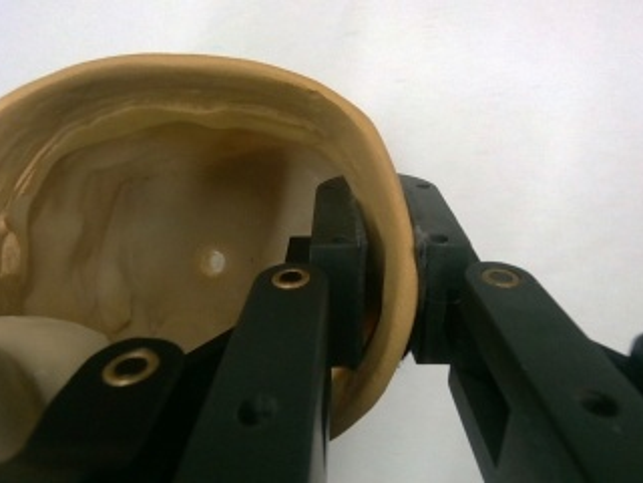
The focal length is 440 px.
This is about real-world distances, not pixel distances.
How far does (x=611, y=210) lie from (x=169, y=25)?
0.655ft

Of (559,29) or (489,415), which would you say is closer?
(489,415)

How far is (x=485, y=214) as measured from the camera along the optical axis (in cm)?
16.6

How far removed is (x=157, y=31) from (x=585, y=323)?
8.45 inches

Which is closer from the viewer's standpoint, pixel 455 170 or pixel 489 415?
pixel 489 415

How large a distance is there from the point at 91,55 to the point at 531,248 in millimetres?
206

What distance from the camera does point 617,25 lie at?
6.53 inches

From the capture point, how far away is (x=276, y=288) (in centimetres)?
7.6

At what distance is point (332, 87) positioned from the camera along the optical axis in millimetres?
182

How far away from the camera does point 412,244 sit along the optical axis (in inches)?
3.46

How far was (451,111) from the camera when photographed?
0.566 ft

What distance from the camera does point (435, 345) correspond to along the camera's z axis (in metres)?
0.086

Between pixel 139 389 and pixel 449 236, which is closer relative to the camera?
pixel 139 389

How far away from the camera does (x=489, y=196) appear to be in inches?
6.55

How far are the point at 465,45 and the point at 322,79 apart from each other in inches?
2.37

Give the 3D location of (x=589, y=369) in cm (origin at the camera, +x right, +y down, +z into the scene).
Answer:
(3.6, 1.7, 5.6)

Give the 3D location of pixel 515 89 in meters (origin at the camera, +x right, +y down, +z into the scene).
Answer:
(0.078, -0.061, 0.169)

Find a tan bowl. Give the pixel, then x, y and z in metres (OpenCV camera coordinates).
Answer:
[153, 202], at (-0.055, -0.013, 0.147)
